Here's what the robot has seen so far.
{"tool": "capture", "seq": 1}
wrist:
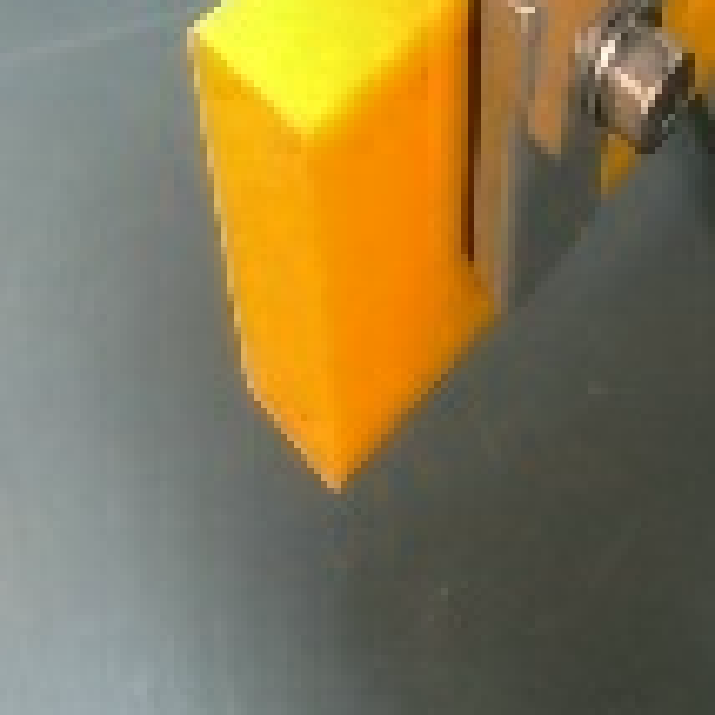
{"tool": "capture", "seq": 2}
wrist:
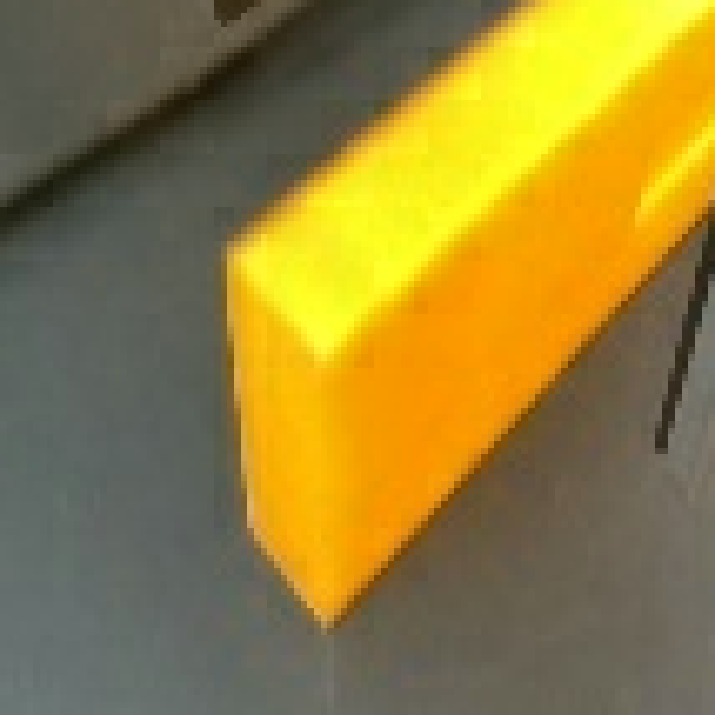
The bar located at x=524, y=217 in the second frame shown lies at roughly 15.2 cm from the camera.
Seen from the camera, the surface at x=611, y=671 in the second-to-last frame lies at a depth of 18.5 cm.
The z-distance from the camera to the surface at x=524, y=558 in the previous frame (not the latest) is 19.4 cm.
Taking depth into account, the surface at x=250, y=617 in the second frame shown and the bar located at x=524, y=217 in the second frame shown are 6.6 cm apart.
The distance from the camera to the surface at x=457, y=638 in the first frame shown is 18.8 cm.
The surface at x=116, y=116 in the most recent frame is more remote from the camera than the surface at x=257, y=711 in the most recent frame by 5.1 cm.
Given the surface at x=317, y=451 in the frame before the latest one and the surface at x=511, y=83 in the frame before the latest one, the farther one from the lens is the surface at x=317, y=451 in the frame before the latest one.
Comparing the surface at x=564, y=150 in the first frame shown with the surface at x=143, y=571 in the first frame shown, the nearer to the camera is the surface at x=564, y=150 in the first frame shown.
